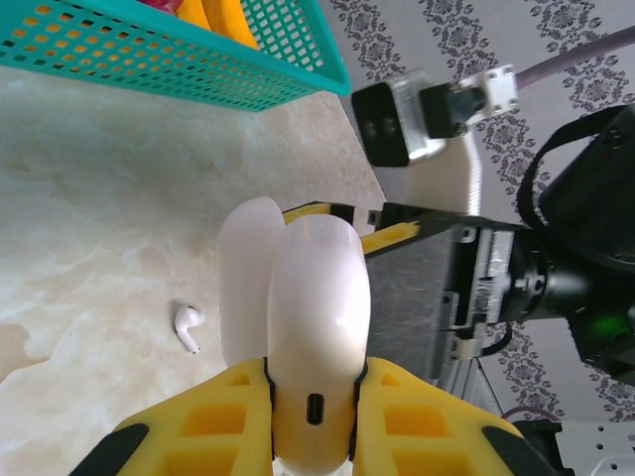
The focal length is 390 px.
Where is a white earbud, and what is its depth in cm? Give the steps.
Position in the image: (189, 317)
Edge pixels: (185, 344), (192, 306)
Apparent size = sqrt((192 - 185)^2 + (344 - 306)^2) = 39 px
Actual size: about 2.6 cm
Distance from the camera = focal length * actual size / apparent size = 390 * 2.6 / 39 = 26.0 cm
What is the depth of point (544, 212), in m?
0.201
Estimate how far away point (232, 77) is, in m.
0.322
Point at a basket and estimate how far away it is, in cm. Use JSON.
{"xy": [122, 44], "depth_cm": 23.5}
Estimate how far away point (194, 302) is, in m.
0.289
